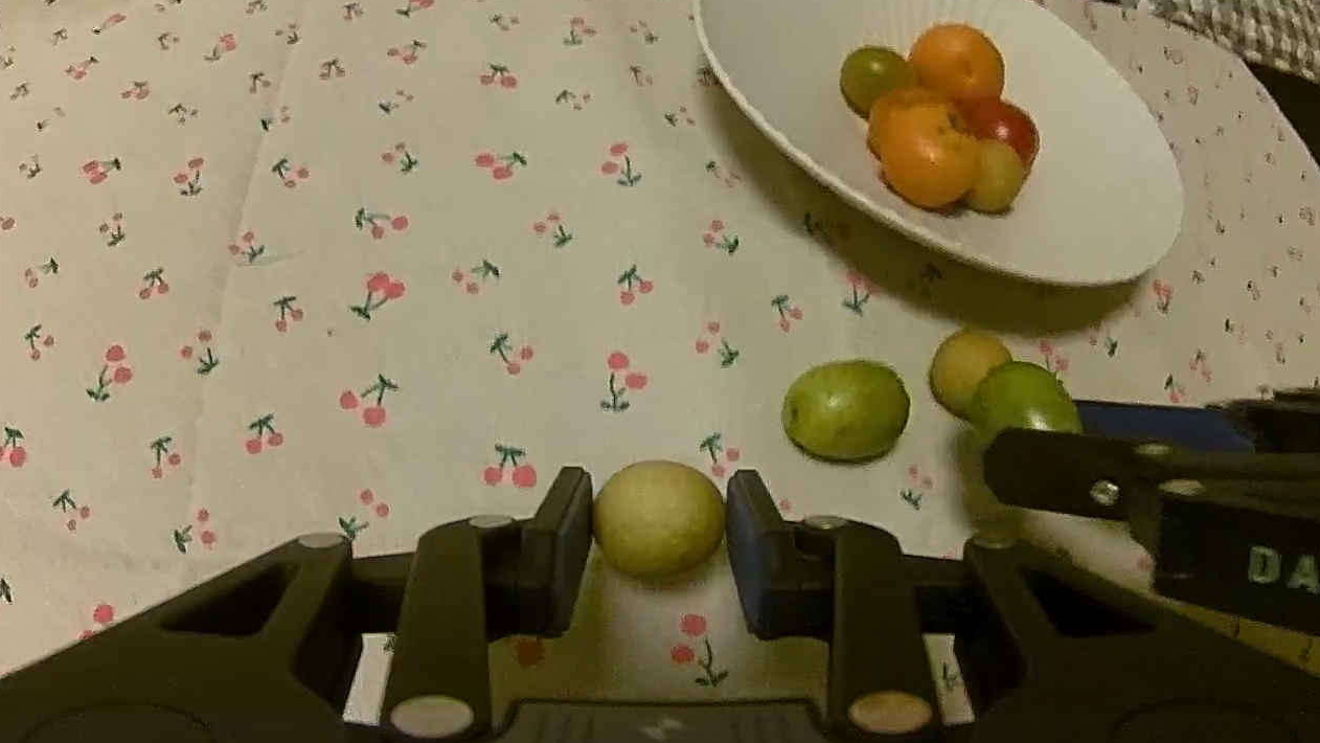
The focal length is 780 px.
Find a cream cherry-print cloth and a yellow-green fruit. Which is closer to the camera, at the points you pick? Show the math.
Cream cherry-print cloth: at (237, 254), depth: about 22.1 cm
Yellow-green fruit: at (656, 518), depth: about 14.5 cm
Compare the depths: 14.5 < 22.1
Closer to the camera: yellow-green fruit
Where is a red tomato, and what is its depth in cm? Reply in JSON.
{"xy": [1004, 121], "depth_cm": 28.0}
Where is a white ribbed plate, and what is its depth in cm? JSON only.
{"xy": [783, 3], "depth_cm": 31.0}
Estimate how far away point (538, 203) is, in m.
0.255
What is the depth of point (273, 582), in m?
0.087
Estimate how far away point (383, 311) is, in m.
0.220
